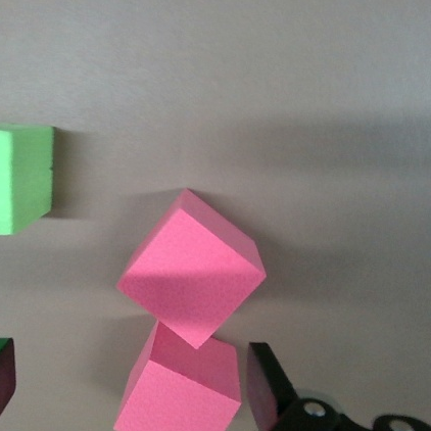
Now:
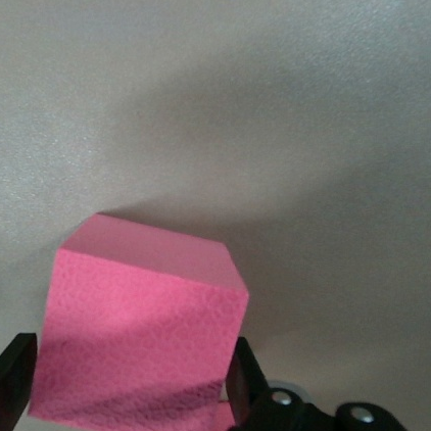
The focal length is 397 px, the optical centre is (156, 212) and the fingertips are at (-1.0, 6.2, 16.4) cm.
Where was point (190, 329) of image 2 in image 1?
[226, 280]
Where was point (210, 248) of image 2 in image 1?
[247, 240]
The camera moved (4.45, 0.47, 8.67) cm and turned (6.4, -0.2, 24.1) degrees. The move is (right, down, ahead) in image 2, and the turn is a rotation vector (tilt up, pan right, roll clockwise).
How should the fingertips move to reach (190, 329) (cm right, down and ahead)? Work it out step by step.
Match in image 1: (226, 280)
Lens distortion: small
Without the rotation = (226, 280) rotated by (-6.4, 0.2, -24.1) degrees = (260, 289)
Disparity in x = 260 - 190 = 70 px
Pixels from centre = 260 - 156 = 104 px
Depth = (focal length · move right - pixels from centre · move ahead) / disparity = (397 · 4.45 - 104 · 8.67) / 70 = (1766.65 - 901.68) / 70 = 864.97 / 70 = 12.4 cm
Right of the camera = (x - centre x) · depth / focal length = (190 - 156) · 12.4 / 397 = 1.1 cm
Down from the camera = (y - centre y) · depth / focal length = (329 - 212) · 12.4 / 397 = 3.7 cm
From the fingertips = (right, down, depth) - fingertips = (1.1, 3.7, 12.4) - (-1.0, 6.2, 16.4) = (2.1, -2.5, -4.0) cm
Between the fingers? no
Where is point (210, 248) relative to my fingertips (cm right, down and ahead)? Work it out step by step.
Match in image 1: (247, 240)
Lens distortion: small
Without the rotation = (247, 240) rotated by (-6.4, 0.2, -24.1) degrees = (262, 243)
Disparity in x = 262 - 210 = 52 px
Pixels from centre = 262 - 156 = 106 px
Depth = (focal length · move right - pixels from centre · move ahead) / disparity = (397 · 4.45 - 106 · 8.67) / 52 = (1766.65 - 919.02) / 52 = 847.63 / 52 = 16.3 cm
Right of the camera = (x - centre x) · depth / focal length = (210 - 156) · 16.3 / 397 = 2.2 cm
Down from the camera = (y - centre y) · depth / focal length = (248 - 212) · 16.3 / 397 = 1.5 cm
From the fingertips = (right, down, depth) - fingertips = (2.2, 1.5, 16.3) - (-1.0, 6.2, 16.4) = (3.2, -4.7, -0.1) cm
Between the fingers? no
